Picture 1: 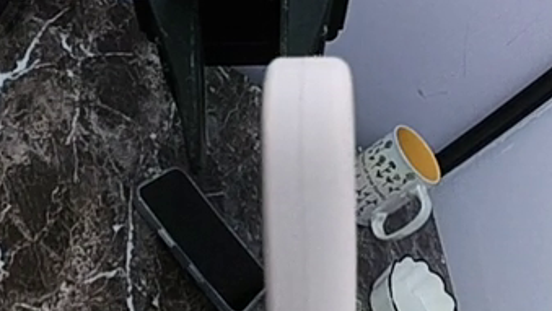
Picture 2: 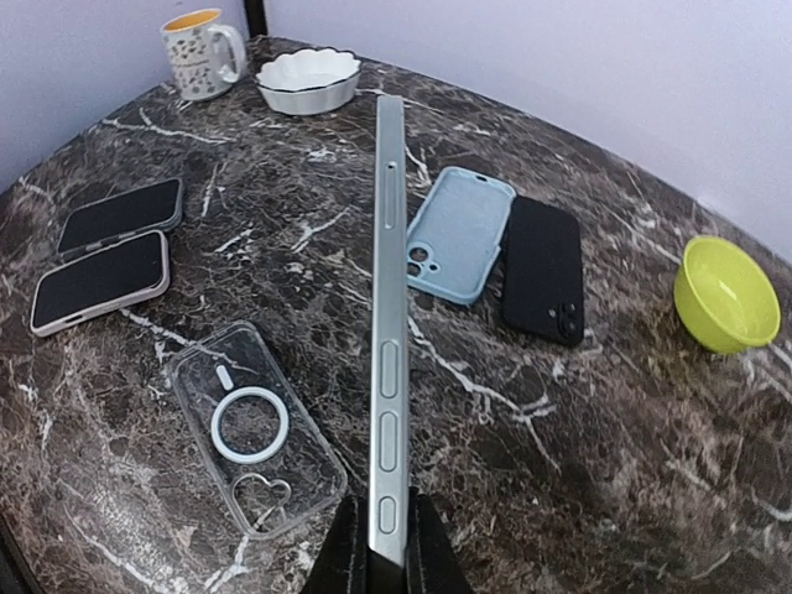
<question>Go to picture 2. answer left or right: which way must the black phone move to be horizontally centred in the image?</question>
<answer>left</answer>
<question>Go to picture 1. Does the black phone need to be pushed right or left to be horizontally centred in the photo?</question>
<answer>right</answer>
